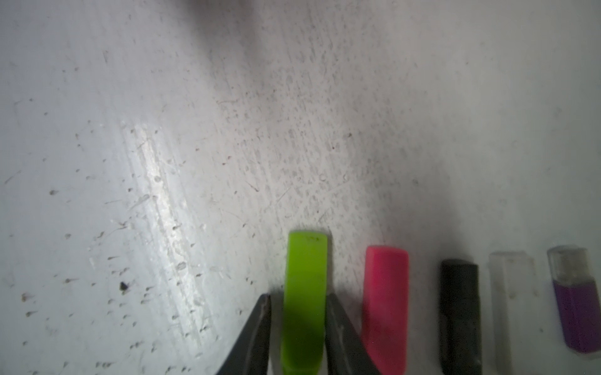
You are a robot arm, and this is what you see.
Measured point to point, the green drive at 303,275 and point 536,107 are 157 millimetres apart.
Point 476,71 lies at a distance from the black drive at 460,311 of about 119 millimetres.
The z-distance from the camera to the green drive at 303,275 is 93 millimetres.
Comparing the pink drive at 385,302 and point 474,75, the smaller distance from the camera belongs to the pink drive at 385,302.
distance from the pink drive at 385,302 to point 520,285 is roughly 70 millimetres
By my estimate, point 224,27 is 106 millimetres from the camera.
